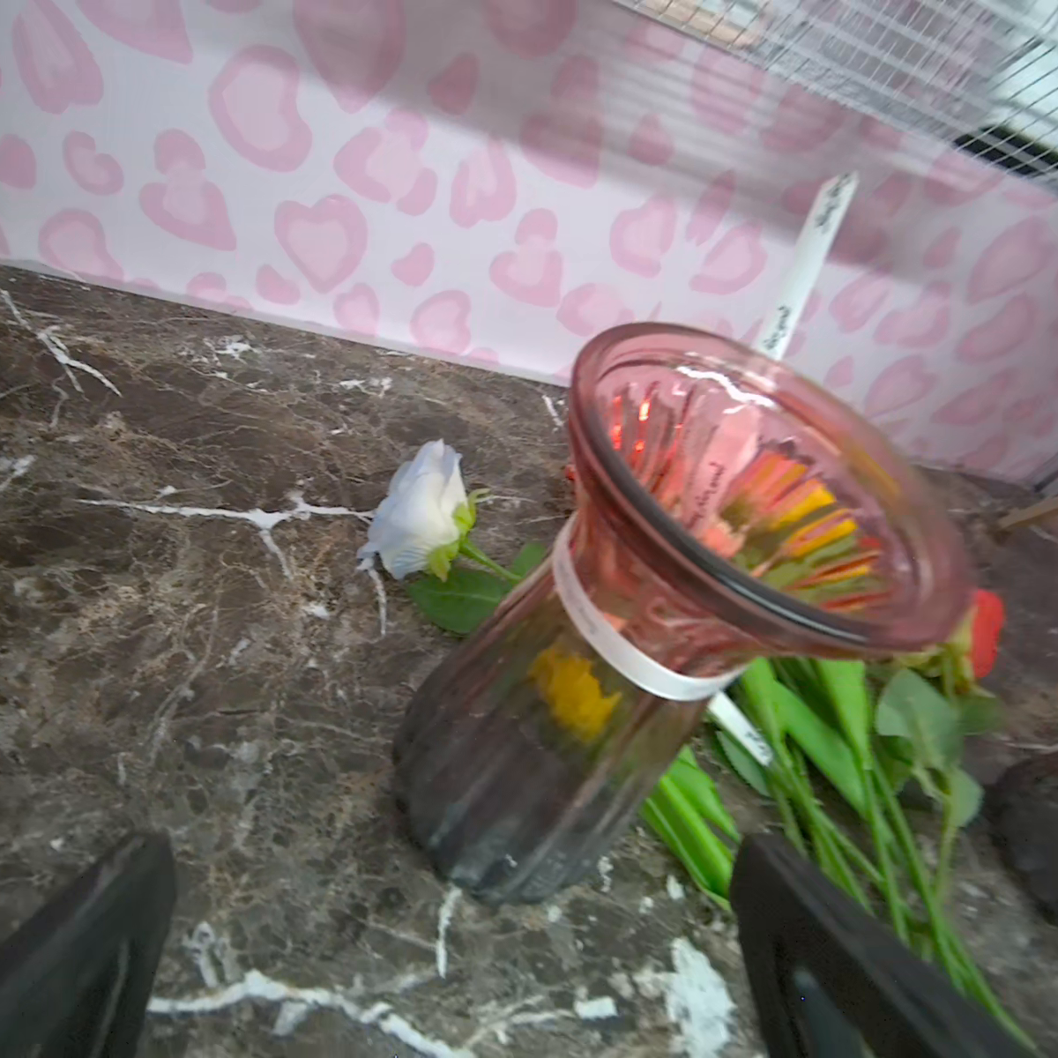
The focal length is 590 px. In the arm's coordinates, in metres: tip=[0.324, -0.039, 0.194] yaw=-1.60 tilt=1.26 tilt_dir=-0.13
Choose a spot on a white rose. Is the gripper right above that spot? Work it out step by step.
White rose: at (426, 516)
Spot straight below the gripper: (302, 1025)
Offset right in the picture ≈ 0.023 m
Offset up in the picture ≈ 0.195 m
Picture right, in the arm's axes = (cos(yaw), sin(yaw)) = (cos(-1.60), sin(-1.60)) = (-0.029, -1.000)
Picture up, in the arm's axes = (-sin(yaw), cos(yaw)) = (1.000, -0.029)
Move = offset right × picture right + offset up × picture up = 0.023 × (-0.029, -1.000) + 0.195 × (1.000, -0.029) = (0.194, -0.029) m
New position = tip + move = (0.324, -0.039) + (0.194, -0.029) = (0.518, -0.068) m
Distance to move = √(0.194² + (-0.029)²) = 0.196 m
Lined up (within 0.02 m)? 0.196 ≥ 0.02, so no
